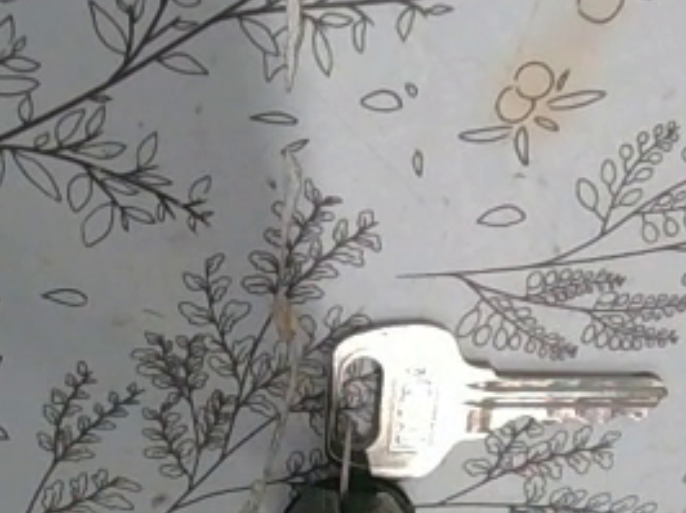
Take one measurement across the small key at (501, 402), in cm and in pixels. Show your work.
Real size ≈ 5.1 cm
Edge pixels: (333, 402), (658, 402)
Size in the image = 658 - 333 = 325 px
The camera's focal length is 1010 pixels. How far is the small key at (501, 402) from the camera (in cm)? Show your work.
Depth = focal length * real size / size in the image = 1010 * 5.1 / 325 = 15.8 cm
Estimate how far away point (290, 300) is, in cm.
14.1
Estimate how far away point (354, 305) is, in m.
0.143
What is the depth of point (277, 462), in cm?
15.3
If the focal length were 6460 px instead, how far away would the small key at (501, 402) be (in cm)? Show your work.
Depth = focal length * real size / size in the image = 6460 * 5.1 / 325 = 101.4 cm
